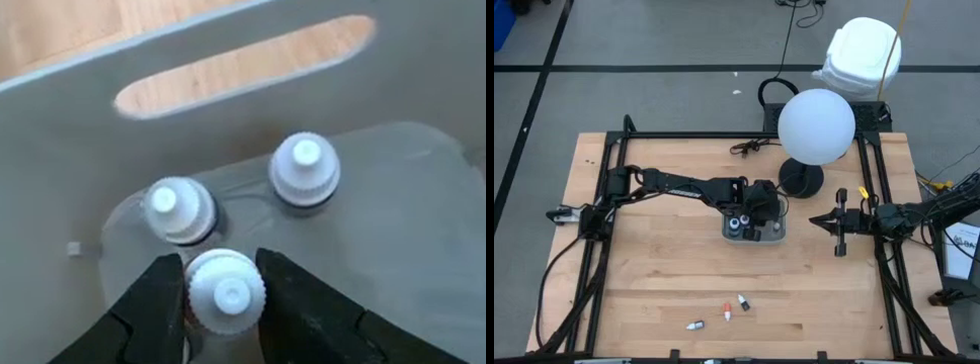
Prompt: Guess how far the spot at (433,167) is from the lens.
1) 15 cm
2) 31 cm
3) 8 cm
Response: 1)

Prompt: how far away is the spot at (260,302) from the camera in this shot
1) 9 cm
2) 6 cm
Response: 1)

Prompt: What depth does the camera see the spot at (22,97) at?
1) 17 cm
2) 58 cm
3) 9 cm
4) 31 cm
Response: 3)

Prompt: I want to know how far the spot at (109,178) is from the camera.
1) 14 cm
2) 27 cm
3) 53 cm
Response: 1)

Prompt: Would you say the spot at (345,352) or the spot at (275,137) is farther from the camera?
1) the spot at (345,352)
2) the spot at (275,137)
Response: 2)

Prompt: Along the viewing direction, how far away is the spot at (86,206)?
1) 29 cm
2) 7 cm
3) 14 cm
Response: 3)

